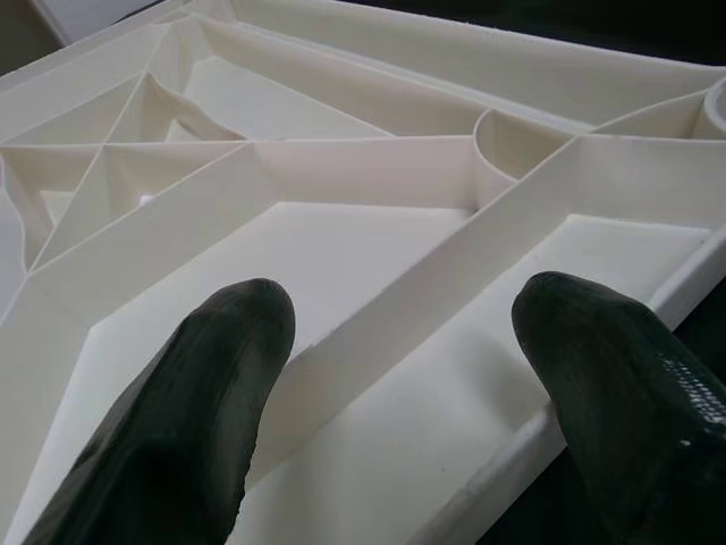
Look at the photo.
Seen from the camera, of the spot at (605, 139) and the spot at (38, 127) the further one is the spot at (38, 127).
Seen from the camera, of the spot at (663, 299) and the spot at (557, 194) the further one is the spot at (557, 194).
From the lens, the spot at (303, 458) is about 4.7 in away.
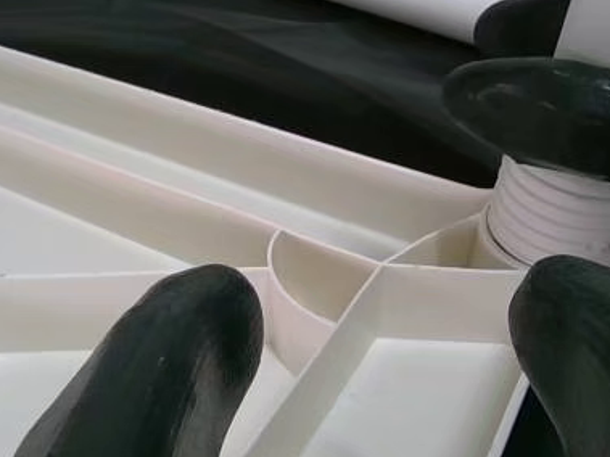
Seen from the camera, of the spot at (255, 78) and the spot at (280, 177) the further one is the spot at (255, 78).
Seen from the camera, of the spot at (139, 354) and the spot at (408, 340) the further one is the spot at (408, 340).
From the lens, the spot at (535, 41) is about 8.3 in away.
